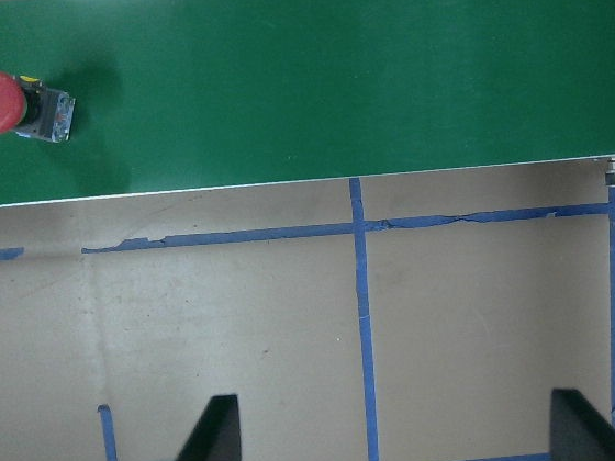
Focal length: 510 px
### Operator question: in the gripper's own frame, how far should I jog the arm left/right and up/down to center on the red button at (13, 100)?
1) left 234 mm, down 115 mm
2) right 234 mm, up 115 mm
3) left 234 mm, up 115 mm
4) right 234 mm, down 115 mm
3

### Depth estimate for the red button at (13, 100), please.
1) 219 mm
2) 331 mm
2

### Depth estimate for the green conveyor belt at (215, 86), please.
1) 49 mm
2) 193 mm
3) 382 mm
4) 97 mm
3

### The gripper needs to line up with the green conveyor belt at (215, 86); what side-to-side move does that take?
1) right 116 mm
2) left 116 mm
2

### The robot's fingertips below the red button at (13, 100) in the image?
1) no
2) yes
2

